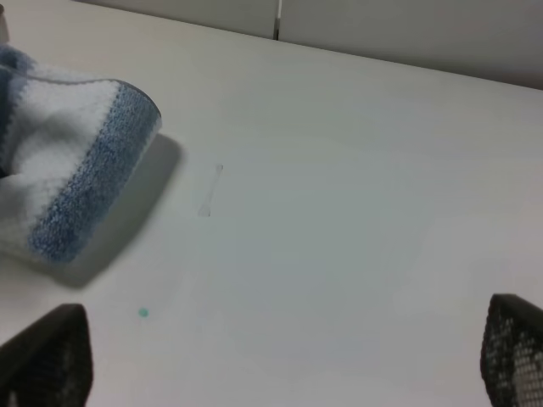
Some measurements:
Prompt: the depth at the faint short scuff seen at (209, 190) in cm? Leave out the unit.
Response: 48.5

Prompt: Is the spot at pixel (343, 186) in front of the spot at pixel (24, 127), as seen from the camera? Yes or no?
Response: no

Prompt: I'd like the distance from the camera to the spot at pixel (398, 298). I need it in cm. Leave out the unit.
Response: 42.4

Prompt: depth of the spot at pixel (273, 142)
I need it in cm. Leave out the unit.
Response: 53.6

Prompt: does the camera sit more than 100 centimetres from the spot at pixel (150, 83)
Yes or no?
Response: no

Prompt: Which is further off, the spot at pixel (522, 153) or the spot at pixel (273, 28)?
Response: spot at pixel (273, 28)

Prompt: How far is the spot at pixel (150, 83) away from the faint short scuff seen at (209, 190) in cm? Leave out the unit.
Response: 17.6

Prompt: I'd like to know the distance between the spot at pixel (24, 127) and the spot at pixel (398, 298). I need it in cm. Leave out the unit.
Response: 34.1

